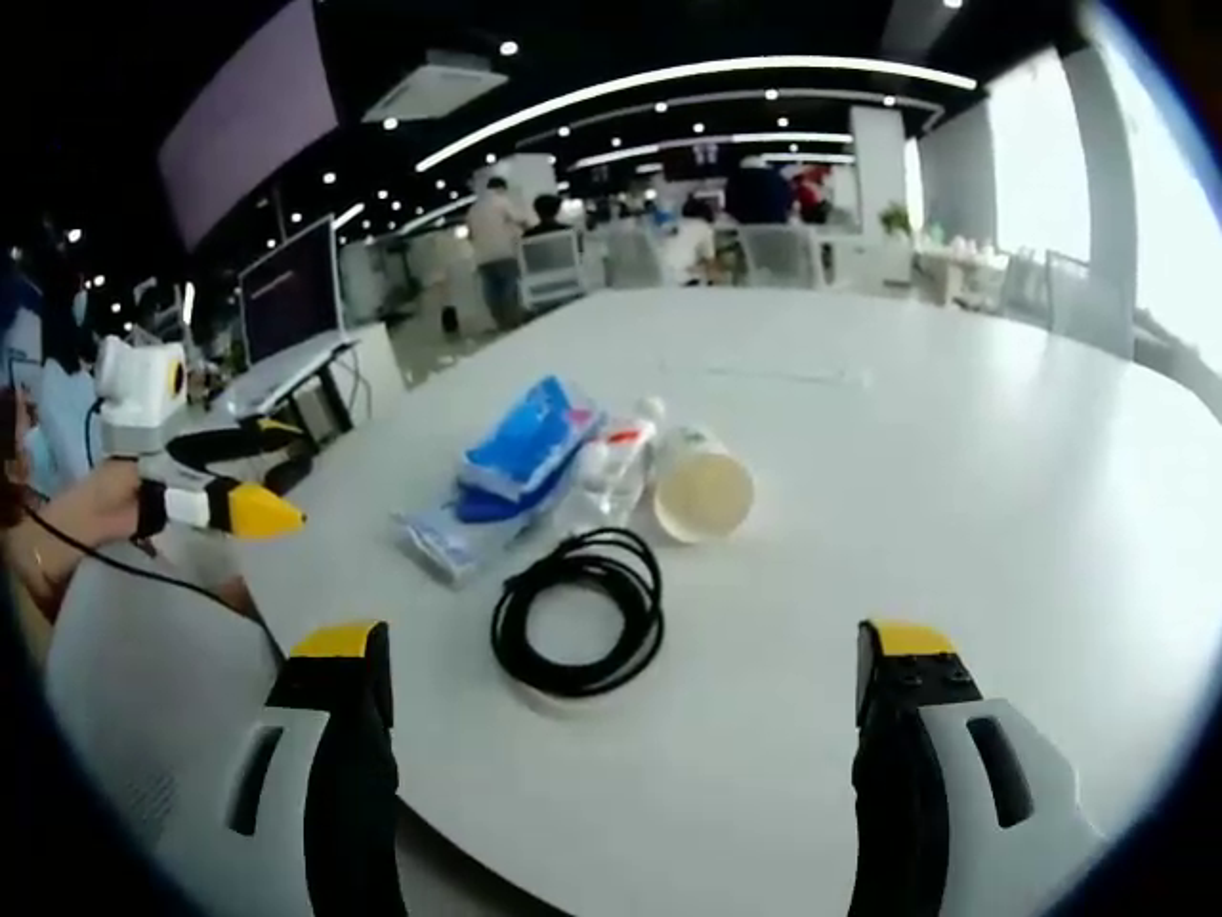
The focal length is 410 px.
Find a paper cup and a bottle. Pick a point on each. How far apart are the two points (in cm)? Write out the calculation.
Paper cup: at (701, 486), depth ≈ 27.0 cm
Bottle: at (613, 463), depth ≈ 30.4 cm
Difference in the image plane ≈ 6.2 cm
Depth difference = 30.4 - 27.0 = 3.4 cm
Straight-line distance = √(difference in the image plane² + depth difference²) = √(6.2² + 3.4²) = 7.1 cm
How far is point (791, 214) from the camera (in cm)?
204.5
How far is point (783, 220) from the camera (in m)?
2.051
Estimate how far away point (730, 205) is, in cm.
222.3
